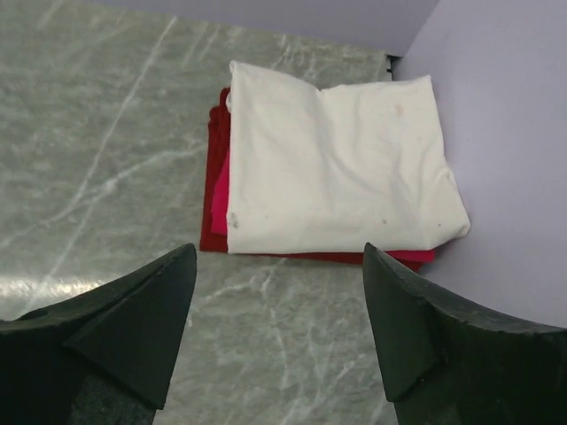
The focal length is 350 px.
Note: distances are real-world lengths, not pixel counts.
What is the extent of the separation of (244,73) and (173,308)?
342mm

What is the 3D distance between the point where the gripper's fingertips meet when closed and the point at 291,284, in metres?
0.269

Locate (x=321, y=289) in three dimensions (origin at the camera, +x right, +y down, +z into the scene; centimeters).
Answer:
(3.6, 9.3, 41.5)

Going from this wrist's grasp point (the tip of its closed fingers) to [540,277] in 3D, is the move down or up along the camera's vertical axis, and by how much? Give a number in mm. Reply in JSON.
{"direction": "down", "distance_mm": 38}

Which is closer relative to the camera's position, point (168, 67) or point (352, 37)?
point (168, 67)

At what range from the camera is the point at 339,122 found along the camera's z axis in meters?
0.426

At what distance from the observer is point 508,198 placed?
1.099ft

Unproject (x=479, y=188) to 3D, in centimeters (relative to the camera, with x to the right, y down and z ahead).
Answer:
(20.4, -2.4, 37.3)

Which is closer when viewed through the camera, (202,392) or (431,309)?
(431,309)

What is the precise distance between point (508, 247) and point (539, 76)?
0.157 metres

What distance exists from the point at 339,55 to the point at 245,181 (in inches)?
11.83

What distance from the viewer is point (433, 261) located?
0.441 m

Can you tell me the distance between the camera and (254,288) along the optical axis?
40.0cm

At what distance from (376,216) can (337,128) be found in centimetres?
12.0

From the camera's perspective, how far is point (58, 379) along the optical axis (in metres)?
0.063

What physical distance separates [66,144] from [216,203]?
202mm

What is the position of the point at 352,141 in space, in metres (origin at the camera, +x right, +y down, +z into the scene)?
(0.073, -0.083, 0.415)

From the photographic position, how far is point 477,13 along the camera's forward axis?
0.396m

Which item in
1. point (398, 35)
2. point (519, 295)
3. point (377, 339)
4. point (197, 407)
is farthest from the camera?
point (398, 35)

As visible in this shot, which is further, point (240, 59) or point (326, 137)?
point (240, 59)

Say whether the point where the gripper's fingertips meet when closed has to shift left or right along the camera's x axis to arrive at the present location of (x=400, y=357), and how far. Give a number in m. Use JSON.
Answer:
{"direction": "right", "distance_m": 0.036}

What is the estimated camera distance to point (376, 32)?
527 millimetres

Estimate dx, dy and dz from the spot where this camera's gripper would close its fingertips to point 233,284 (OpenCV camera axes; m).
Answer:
(-0.060, 0.066, 0.248)

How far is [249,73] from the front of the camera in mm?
407

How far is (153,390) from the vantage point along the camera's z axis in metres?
0.105

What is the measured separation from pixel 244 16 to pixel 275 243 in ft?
1.158

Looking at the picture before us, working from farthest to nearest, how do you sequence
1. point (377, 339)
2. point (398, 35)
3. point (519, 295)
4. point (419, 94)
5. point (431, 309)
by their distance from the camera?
point (398, 35)
point (419, 94)
point (519, 295)
point (377, 339)
point (431, 309)
